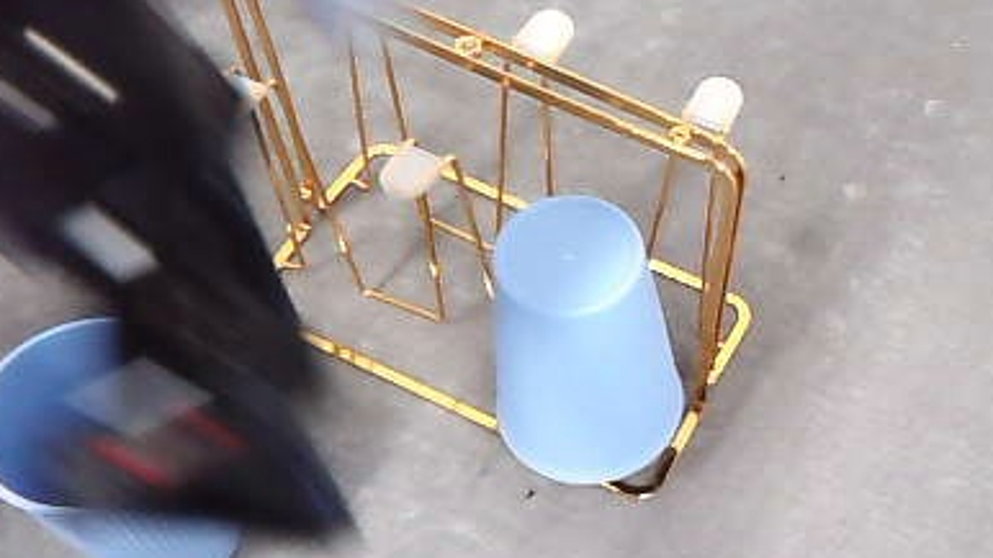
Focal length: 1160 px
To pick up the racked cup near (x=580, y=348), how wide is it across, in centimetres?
I'd estimate 6.8 cm.

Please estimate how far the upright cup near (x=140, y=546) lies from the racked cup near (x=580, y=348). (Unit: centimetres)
roughly 18.9 cm

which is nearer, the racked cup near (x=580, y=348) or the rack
The racked cup.

